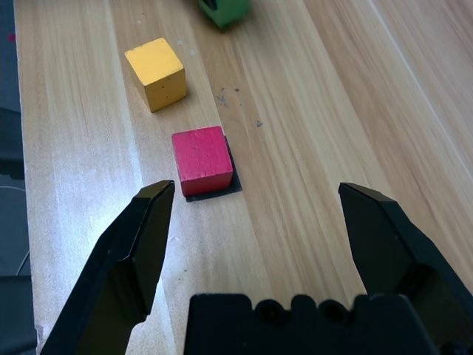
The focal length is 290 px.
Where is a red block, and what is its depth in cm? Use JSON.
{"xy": [202, 159], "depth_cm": 21.8}
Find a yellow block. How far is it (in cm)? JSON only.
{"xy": [156, 72], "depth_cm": 24.1}
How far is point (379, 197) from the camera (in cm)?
10.6
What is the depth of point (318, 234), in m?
0.25
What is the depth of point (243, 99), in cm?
28.8
